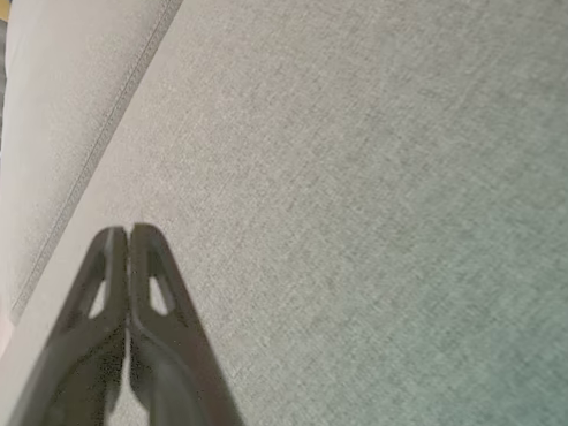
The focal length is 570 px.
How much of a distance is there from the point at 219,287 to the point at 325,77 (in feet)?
0.293

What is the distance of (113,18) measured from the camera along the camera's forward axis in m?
0.643

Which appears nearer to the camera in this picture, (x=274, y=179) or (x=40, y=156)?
(x=274, y=179)

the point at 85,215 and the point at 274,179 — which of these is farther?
the point at 85,215

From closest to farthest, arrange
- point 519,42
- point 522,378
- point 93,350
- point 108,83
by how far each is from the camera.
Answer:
point 93,350
point 522,378
point 519,42
point 108,83

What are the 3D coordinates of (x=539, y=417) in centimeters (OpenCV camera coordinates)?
(5.3, 4.4, 14.1)

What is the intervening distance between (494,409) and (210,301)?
11.1 cm

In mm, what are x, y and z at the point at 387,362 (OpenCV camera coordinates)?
(27, 40, 168)

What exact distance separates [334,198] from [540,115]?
0.063 metres

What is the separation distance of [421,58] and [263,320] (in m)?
0.099

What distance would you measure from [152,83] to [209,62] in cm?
9.3

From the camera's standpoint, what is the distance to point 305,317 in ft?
0.628

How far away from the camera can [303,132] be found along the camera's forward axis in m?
0.220

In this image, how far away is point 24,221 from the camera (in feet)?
2.239

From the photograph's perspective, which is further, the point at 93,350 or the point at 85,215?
the point at 85,215

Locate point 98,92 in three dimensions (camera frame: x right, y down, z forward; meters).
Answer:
(-0.209, -0.139, 0.624)

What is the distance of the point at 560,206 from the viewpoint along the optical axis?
15.0 cm

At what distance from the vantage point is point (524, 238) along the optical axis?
15.3cm

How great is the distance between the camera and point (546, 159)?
155mm

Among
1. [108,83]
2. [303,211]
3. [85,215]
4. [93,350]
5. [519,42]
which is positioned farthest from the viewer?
[108,83]

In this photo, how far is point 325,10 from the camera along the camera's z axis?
23.7 centimetres

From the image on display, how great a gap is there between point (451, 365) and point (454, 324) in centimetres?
1.0

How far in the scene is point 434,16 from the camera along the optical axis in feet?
0.631
